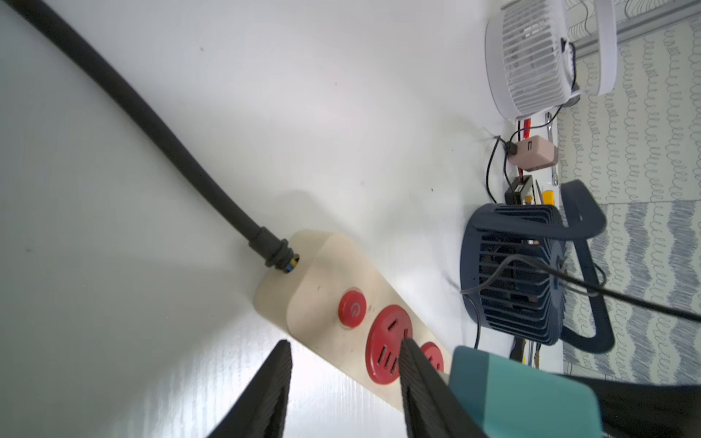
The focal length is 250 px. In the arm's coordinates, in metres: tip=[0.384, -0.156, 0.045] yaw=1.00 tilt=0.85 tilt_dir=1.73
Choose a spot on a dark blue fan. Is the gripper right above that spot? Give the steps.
Dark blue fan: pixel (530, 273)
Where the gripper would land: (326, 341)
Error right in the image ~ 0.198 m
Error up in the image ~ 0.007 m
Image right, in the arm's axes = (cos(yaw), sin(yaw)) = (cos(1.00), sin(1.00)) = (0.540, 0.841)
Image up, in the arm's axes = (-sin(yaw), cos(yaw)) = (-0.841, 0.540)
Move = error right * image right + error up * image up = 0.198 * (0.540, 0.841) + 0.007 * (-0.841, 0.540) = (0.101, 0.170) m
New position = tip + move = (0.384, -0.156) + (0.101, 0.170) = (0.485, 0.014) m
Distance to move = sqrt(0.101**2 + 0.170**2) = 0.198 m
Lined up (within 0.02 m)? 0.198 >= 0.02, so no
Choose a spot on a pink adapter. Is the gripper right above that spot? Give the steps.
Pink adapter: pixel (530, 151)
Where the gripper would land: (326, 341)
Error right in the image ~ 0.330 m
Error up in the image ~ 0.138 m
Image right, in the arm's axes = (cos(yaw), sin(yaw)) = (cos(1.00), sin(1.00)) = (0.540, 0.841)
Image up, in the arm's axes = (-sin(yaw), cos(yaw)) = (-0.841, 0.540)
Move = error right * image right + error up * image up = 0.330 * (0.540, 0.841) + 0.138 * (-0.841, 0.540) = (0.062, 0.352) m
New position = tip + move = (0.384, -0.156) + (0.062, 0.352) = (0.446, 0.196) m
Distance to move = sqrt(0.062**2 + 0.352**2) = 0.357 m
Lined up (within 0.02 m)? 0.357 >= 0.02, so no
